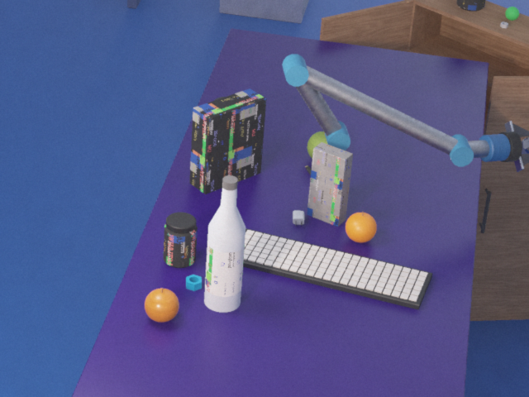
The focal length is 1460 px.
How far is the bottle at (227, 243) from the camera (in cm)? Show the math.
Actual size ~ 7.4 cm
Edges: (207, 242), (243, 245)
Size in pixels = sqrt((243 - 207)**2 + (245 - 242)**2) = 36 px
Depth = focal length * actual size / size in pixels = 1460 * 7.4 / 36 = 300.1 cm
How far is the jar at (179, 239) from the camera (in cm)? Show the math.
Actual size ~ 11.8 cm
Edges: (178, 267), (181, 213)
Size in pixels = sqrt((181 - 178)**2 + (267 - 213)**2) = 54 px
Depth = focal length * actual size / size in pixels = 1460 * 11.8 / 54 = 319.0 cm
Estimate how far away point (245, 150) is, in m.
3.445
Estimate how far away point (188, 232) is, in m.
3.119
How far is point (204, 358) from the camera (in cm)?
290.6
